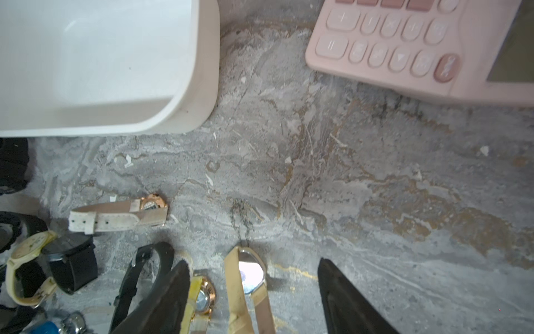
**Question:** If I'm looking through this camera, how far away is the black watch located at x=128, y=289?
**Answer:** about 7.4in

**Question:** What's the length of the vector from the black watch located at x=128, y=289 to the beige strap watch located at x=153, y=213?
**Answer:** about 3.1in

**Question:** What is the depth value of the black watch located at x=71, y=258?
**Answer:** about 7.5in

